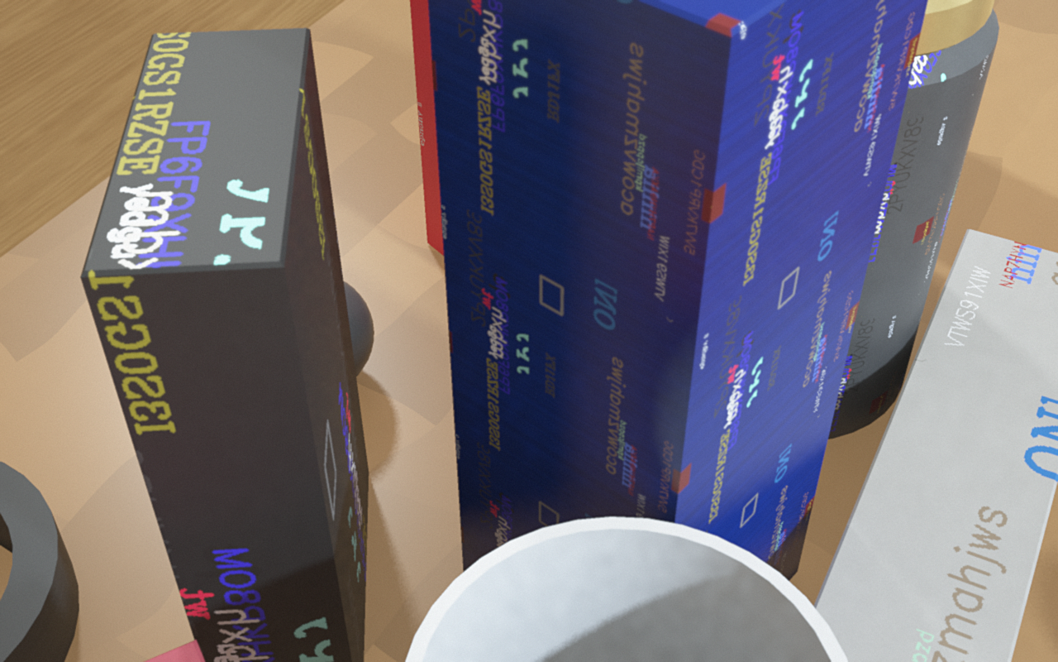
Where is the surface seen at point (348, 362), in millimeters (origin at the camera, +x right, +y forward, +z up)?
(-49, 340, -9)

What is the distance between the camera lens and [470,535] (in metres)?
0.332

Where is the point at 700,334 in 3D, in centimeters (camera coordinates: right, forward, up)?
(3.1, 23.0, -0.1)

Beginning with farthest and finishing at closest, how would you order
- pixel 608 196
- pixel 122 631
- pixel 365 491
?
pixel 365 491 → pixel 122 631 → pixel 608 196

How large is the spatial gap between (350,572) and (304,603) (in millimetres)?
25

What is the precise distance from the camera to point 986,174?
1.669 ft

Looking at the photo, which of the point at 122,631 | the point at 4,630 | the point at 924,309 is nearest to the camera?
the point at 4,630

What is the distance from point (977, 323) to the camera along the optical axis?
0.386 metres

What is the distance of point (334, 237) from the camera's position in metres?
0.319

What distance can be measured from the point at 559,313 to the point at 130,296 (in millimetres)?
83

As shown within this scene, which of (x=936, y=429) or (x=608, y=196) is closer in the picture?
(x=608, y=196)

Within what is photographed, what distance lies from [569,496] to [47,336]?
0.235m

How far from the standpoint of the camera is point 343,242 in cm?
47.7

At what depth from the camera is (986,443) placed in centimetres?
34.9

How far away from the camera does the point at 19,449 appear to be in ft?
1.310

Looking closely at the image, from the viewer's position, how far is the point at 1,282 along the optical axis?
0.460 m

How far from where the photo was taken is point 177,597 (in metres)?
0.357

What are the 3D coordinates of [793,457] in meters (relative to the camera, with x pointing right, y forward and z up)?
(0.065, 0.309, -0.031)

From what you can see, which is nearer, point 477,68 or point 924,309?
point 477,68

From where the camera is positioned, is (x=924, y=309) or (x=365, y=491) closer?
(x=365, y=491)

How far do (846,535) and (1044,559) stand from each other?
0.080 metres

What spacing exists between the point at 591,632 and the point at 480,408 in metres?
0.057

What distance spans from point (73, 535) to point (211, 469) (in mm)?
138
